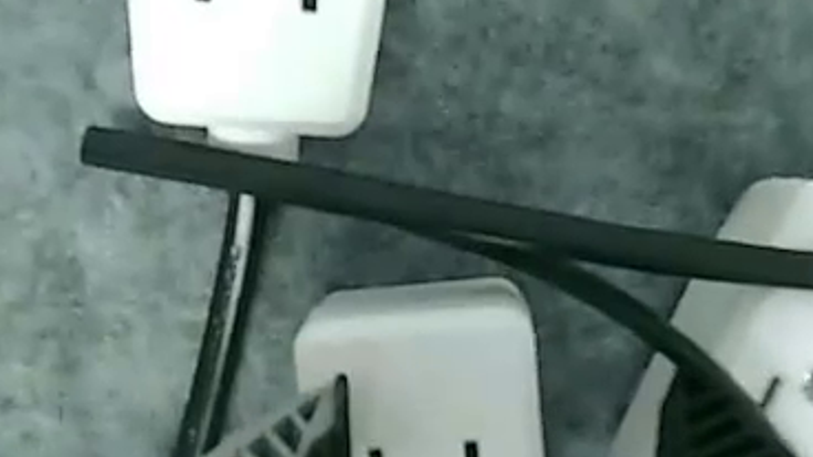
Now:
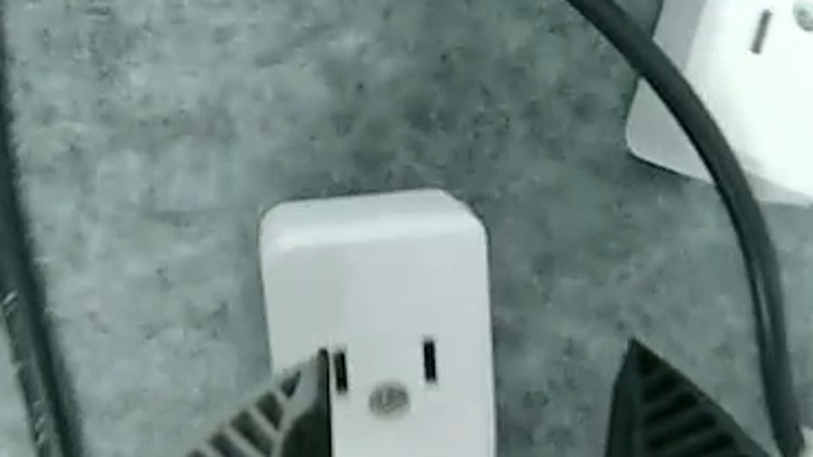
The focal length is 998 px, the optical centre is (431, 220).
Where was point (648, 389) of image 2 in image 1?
on the gripper
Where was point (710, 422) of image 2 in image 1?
on the gripper
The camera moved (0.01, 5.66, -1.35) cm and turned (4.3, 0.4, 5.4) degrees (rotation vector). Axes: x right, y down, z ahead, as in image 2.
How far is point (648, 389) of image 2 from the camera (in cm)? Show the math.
Same point in image 1: it moves with the camera, so can't triangulate
Estimated depth: about 11.8 cm
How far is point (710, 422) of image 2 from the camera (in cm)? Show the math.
Same point in image 1: it moves with the camera, so can't triangulate
Estimated depth: about 11.2 cm
